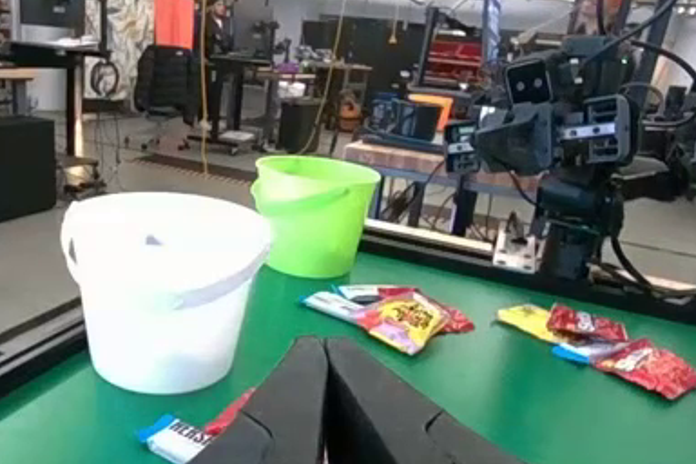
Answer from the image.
Relative to the white bucket near 187,267, is the gripper on the right or the left in this photo?
Options: right | left
right

Is advancing the gripper 0.11 m enough to take its fingertips past the white bucket near 187,267?
Options: No | Yes
No

